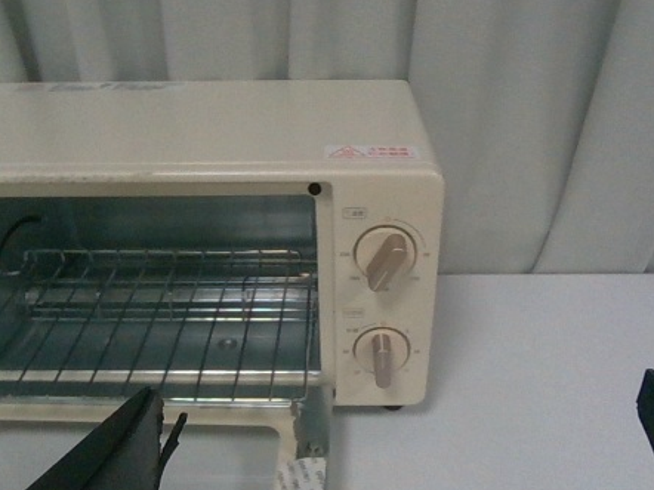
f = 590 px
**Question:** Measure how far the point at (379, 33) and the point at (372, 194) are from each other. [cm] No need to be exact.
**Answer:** 21 cm.

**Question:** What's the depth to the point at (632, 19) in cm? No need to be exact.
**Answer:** 44 cm.

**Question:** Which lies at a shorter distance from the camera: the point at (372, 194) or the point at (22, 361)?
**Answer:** The point at (372, 194).

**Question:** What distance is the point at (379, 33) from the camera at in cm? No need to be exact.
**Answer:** 48 cm.

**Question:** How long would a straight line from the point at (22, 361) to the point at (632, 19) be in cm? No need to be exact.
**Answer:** 53 cm.

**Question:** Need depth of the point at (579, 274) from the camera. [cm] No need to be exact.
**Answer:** 60 cm.

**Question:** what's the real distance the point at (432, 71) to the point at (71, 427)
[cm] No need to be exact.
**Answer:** 39 cm.

